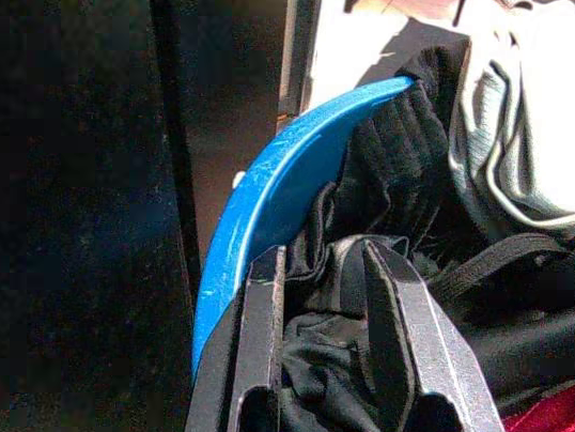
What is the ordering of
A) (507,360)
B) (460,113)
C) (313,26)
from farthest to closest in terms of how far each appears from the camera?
(313,26) > (460,113) > (507,360)

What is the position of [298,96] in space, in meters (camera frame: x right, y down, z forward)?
(0.029, -0.311, 1.132)

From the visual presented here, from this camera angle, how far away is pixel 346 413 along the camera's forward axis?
6.03 inches

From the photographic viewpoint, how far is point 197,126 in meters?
0.22

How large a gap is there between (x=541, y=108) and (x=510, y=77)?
0.02m

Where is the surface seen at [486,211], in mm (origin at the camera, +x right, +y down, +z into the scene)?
(95, -2, 210)

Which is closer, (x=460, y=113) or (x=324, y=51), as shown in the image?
(x=460, y=113)

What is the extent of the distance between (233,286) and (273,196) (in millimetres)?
50

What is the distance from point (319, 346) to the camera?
18.1 cm

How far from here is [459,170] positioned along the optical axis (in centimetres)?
22.4

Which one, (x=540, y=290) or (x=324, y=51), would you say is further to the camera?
(x=324, y=51)

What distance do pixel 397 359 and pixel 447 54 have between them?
0.709ft

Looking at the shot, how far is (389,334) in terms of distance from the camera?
0.269ft

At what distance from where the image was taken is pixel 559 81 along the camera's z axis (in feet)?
0.67

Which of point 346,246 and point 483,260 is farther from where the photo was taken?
point 346,246

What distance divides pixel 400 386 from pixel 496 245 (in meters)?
0.12

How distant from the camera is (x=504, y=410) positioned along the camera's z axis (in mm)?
164

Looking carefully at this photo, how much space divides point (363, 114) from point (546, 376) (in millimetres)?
147

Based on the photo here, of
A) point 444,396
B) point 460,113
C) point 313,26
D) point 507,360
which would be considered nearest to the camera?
point 444,396

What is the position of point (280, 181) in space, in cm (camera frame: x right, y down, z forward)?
(-0.3, -1.5, 18.4)

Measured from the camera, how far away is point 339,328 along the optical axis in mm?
194

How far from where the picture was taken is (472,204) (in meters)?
0.21
